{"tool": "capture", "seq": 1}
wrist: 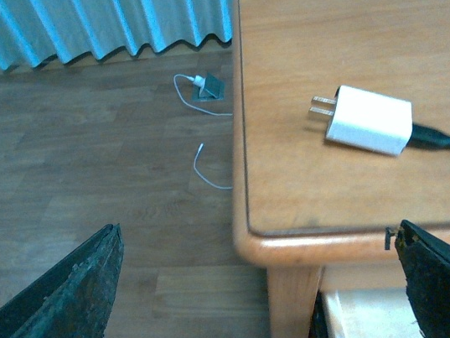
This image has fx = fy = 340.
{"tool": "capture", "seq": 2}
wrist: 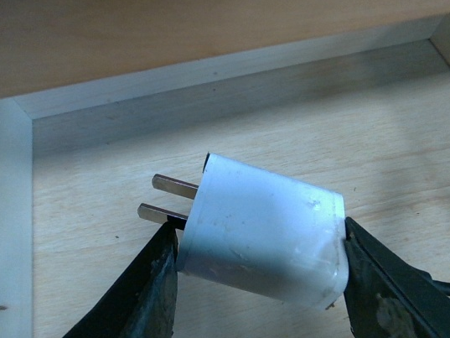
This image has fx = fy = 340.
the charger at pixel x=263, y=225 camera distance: 9.1 cm
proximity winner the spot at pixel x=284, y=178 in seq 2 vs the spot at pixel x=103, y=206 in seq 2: The spot at pixel x=284, y=178 in seq 2
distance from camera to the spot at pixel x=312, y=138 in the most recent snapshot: 24.9 cm
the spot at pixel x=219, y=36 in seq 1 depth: 149.3 cm
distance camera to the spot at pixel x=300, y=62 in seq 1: 32.3 cm
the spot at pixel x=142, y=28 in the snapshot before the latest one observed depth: 145.6 cm
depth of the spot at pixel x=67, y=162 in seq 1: 106.6 cm
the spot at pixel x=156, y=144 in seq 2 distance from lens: 24.4 cm
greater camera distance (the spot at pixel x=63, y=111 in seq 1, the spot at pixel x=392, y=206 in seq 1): The spot at pixel x=63, y=111 in seq 1
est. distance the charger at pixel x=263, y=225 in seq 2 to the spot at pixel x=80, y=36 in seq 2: 8.4 cm
